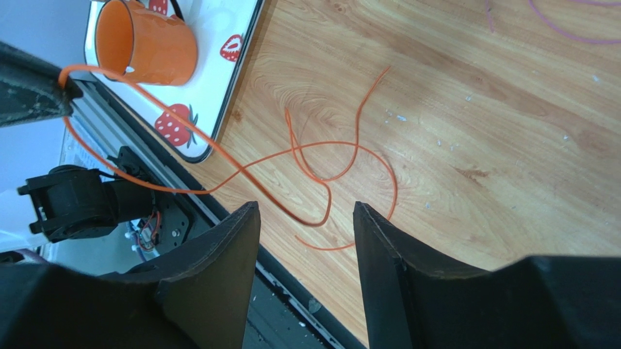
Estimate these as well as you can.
The lateral shift required before the jaws line up with the strawberry tray at <220, 21> is 10cm to the left.
Compared with the jaws, the orange cup at <145, 41> is off to the left.
Counting only the direction the gripper points, the strawberry tray at <220, 21> is ahead of the jaw tips by 29cm.
